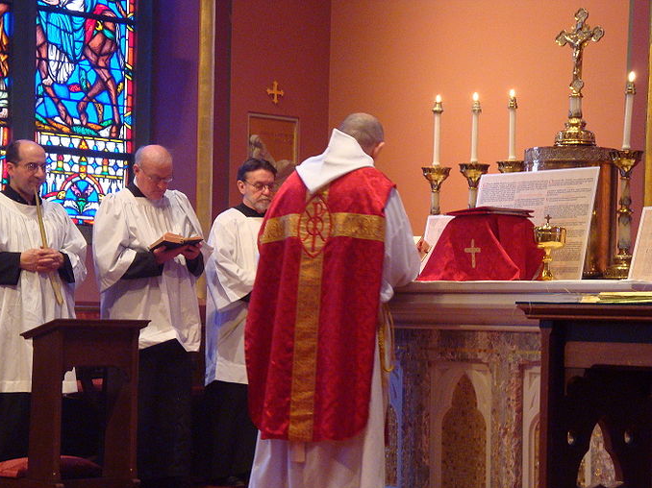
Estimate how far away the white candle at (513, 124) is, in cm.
494.5
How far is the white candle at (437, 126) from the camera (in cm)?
496.9
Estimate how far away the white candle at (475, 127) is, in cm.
497.3
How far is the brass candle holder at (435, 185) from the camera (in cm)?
498.0
